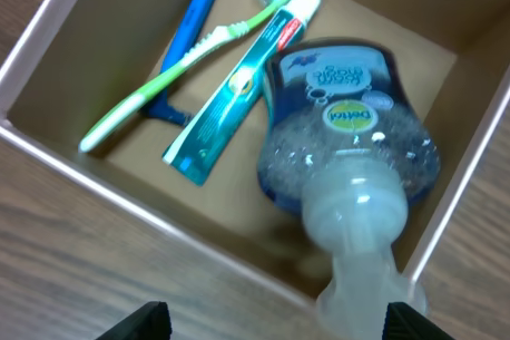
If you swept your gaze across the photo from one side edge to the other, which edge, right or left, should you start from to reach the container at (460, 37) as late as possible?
left
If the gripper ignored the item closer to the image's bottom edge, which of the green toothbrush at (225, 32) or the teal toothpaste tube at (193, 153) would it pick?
the green toothbrush
